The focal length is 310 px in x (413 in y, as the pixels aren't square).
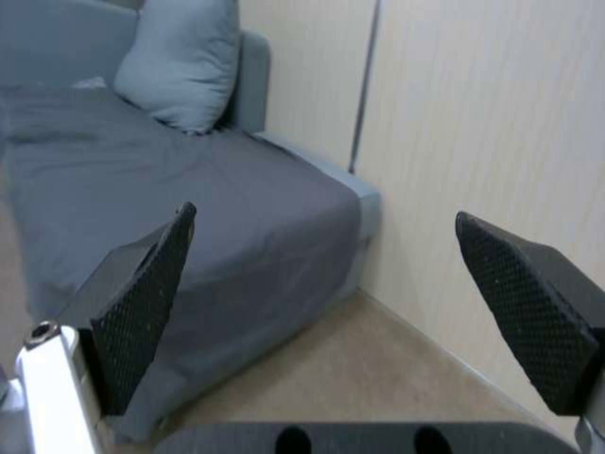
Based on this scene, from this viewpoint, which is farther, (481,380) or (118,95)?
(118,95)

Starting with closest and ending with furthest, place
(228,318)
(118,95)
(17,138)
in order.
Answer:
(228,318) → (17,138) → (118,95)

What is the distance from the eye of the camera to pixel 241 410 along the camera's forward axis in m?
0.65

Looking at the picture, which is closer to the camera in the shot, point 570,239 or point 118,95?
point 570,239

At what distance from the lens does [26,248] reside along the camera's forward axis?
51.8cm

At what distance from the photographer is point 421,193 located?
0.91 m

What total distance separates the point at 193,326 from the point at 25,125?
629 mm

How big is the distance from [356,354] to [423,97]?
1.857 ft

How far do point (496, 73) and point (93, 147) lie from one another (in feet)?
3.25

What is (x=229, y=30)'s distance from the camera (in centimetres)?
104.6

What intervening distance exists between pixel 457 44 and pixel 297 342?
717 mm

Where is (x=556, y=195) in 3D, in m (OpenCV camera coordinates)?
(0.575, -0.056, 0.704)

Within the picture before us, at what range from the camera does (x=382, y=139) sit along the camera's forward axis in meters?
0.97

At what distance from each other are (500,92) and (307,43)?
0.63m

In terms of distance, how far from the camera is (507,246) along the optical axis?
3.72 inches

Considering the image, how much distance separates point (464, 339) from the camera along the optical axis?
34.69 inches

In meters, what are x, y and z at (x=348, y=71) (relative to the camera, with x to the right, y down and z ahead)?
(0.145, -0.380, 1.006)

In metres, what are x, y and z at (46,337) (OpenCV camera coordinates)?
(-0.057, 0.018, 0.068)

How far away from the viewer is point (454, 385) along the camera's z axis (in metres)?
0.81

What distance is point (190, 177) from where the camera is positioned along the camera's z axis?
727 millimetres

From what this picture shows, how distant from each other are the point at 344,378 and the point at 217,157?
563 mm

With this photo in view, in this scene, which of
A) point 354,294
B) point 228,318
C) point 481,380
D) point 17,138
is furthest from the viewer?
point 354,294

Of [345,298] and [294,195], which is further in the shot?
[345,298]
